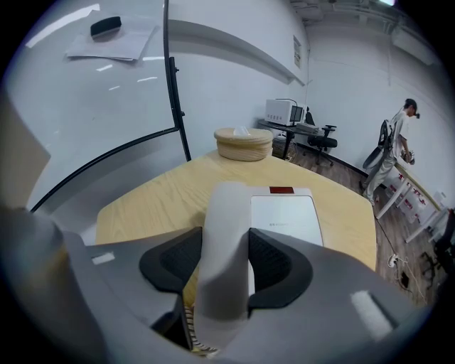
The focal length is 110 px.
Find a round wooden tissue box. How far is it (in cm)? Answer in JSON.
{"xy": [244, 143], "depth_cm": 32.0}
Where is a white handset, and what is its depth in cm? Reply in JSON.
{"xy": [229, 213], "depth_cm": 10.7}
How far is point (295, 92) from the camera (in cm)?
155.6
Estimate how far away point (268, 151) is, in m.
0.35
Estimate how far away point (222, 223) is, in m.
0.10
